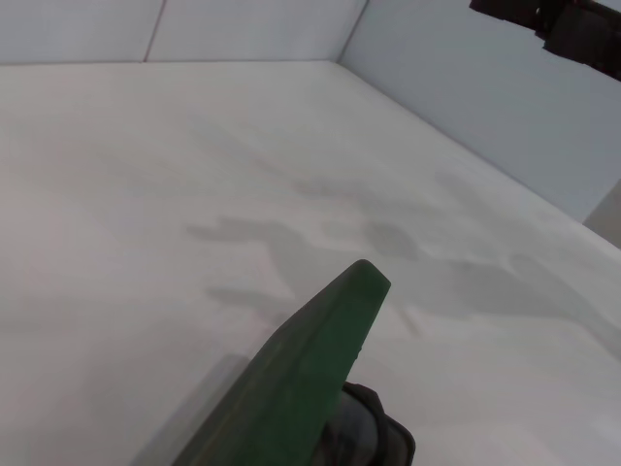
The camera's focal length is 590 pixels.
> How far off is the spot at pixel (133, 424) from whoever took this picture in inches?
8.9 in
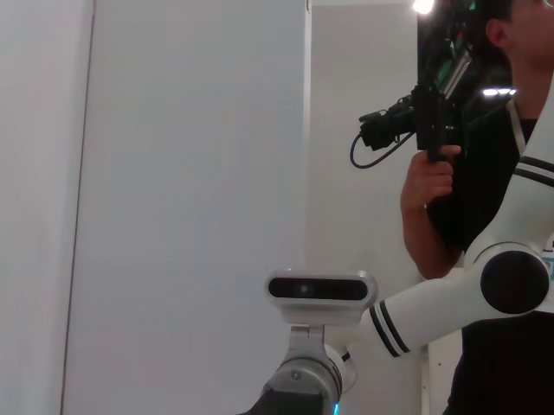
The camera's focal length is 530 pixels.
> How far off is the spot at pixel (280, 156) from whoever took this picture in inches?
33.1 in
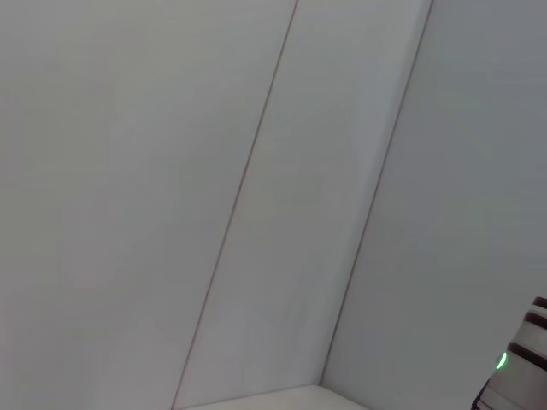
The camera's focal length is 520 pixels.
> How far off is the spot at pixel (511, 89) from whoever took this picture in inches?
32.1 in
